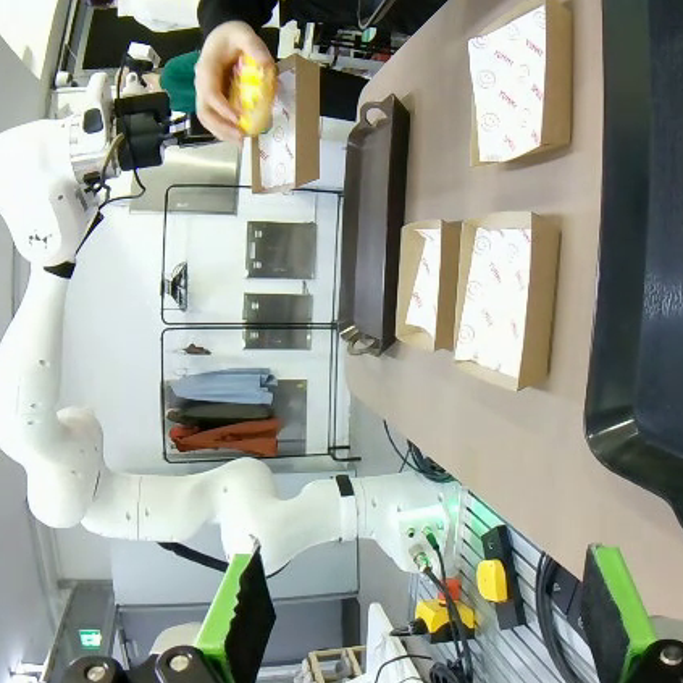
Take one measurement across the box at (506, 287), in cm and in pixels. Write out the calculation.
Physical size ≈ 14.9 cm
Edge pixels: (500, 386), (512, 212)
Apparent size = √((512 - 500)² + (386 - 212)²) = 174 px
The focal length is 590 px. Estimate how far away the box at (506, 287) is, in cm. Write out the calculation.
Distance from the camera = focal length · physical size / apparent size = 590 · 14.9 / 174 = 50.5 cm
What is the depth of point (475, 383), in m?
0.592
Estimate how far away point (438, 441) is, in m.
0.689
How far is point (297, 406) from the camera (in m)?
4.218
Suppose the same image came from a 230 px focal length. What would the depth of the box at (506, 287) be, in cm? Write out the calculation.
Distance from the camera = focal length · physical size / apparent size = 230 · 14.9 / 174 = 19.7 cm
